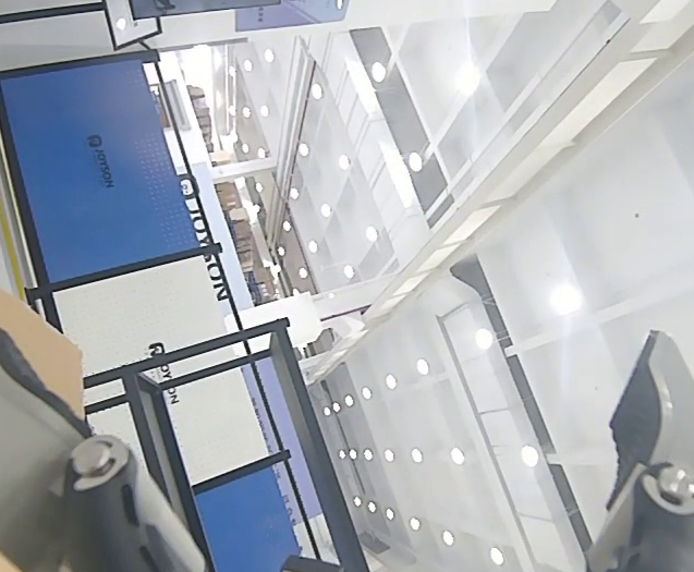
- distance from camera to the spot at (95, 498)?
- about 77 mm
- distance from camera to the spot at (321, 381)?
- about 8515 mm
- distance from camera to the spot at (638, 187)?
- about 4756 mm
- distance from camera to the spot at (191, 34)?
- about 3483 mm
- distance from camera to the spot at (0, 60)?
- about 3283 mm
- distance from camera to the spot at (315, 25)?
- about 3835 mm
